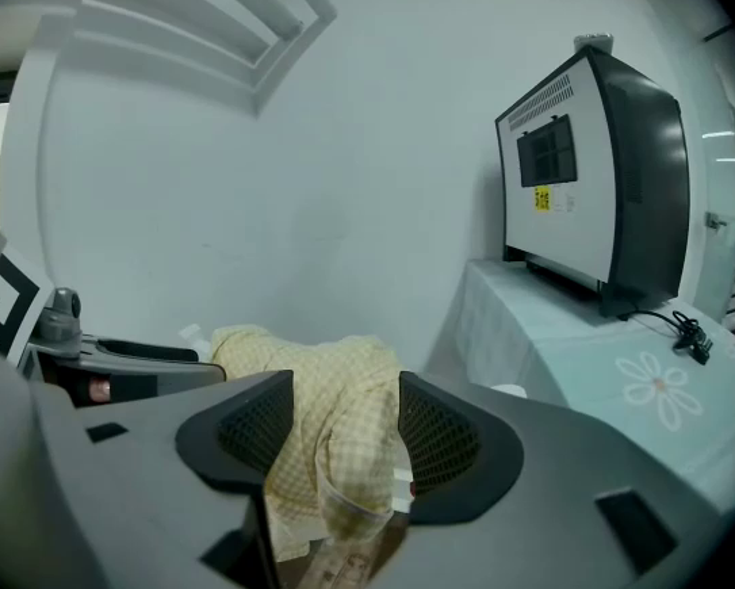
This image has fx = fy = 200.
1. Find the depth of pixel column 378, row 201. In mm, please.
It's 775 millimetres away.
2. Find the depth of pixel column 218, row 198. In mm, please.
It's 644 millimetres away.
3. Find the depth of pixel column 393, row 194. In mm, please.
It's 751 millimetres away.
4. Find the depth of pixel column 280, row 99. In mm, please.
It's 681 millimetres away.
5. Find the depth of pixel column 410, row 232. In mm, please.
It's 788 millimetres away.
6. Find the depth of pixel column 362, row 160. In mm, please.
It's 726 millimetres away.
